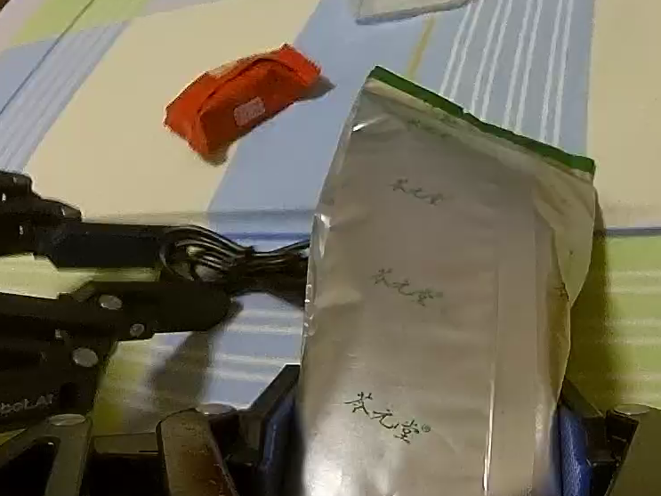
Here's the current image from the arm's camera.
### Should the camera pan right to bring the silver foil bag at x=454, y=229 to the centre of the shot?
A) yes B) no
A)

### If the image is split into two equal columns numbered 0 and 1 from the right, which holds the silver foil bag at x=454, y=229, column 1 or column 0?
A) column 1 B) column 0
B)

